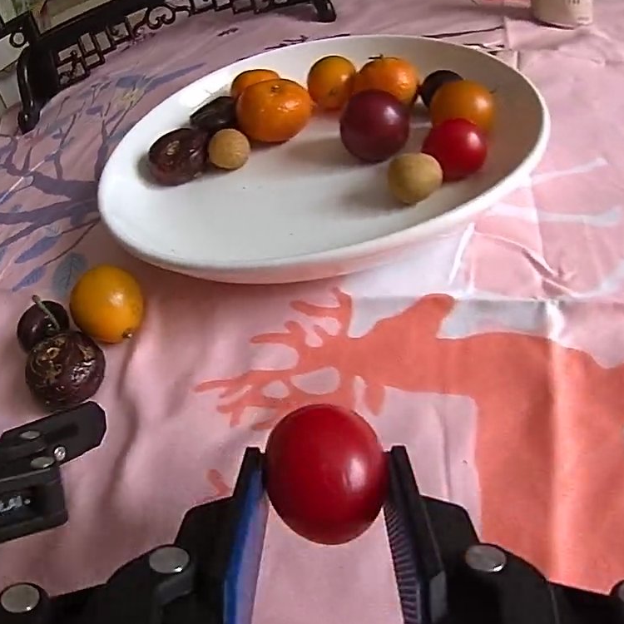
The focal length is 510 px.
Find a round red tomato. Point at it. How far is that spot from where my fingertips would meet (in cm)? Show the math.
Where the fingertips would meet: at (333, 474), depth ≈ 12.9 cm
Round red tomato: at (329, 475), depth ≈ 10.6 cm
Forward = object depth - fingertip depth = 10.6 - 12.9 = -2.3 cm
Right of the fingertips ≈ -0.1 cm
Down from the fingertips ≈ -0.6 cm
Total distance = √(forward² + right² + down²) = √((-2.3)² + (-0.1)² + (-0.6)²) = 2.4 cm
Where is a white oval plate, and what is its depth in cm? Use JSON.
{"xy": [254, 224], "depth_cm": 25.6}
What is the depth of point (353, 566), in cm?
14.9
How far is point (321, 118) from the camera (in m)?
0.313
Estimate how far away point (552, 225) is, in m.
0.221
